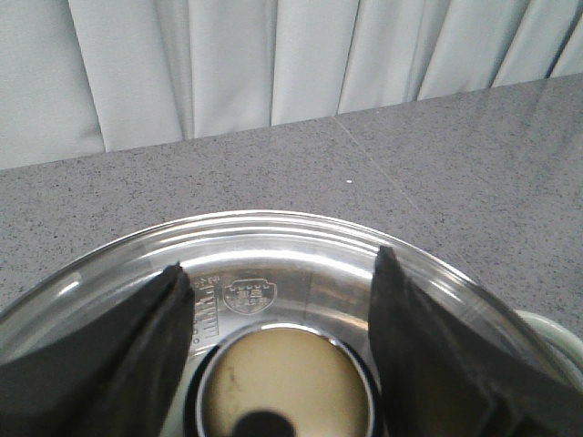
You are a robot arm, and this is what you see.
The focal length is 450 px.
Is point 434,327 nearer to the point the photo was taken from than point 565,40? Yes.
Distance of point 566,26 from the lens? [mm] Roughly is fine. 656 mm.
What distance separates point 455,168 from the camera? [mm] Roughly is fine. 509 mm.
distance from camera to point 305,421? [mm] Roughly is fine. 126 mm.
Estimate the extra distance from the camera to point 488,190 compared with point 239,326. [mm] Roughly is fine. 260 mm.
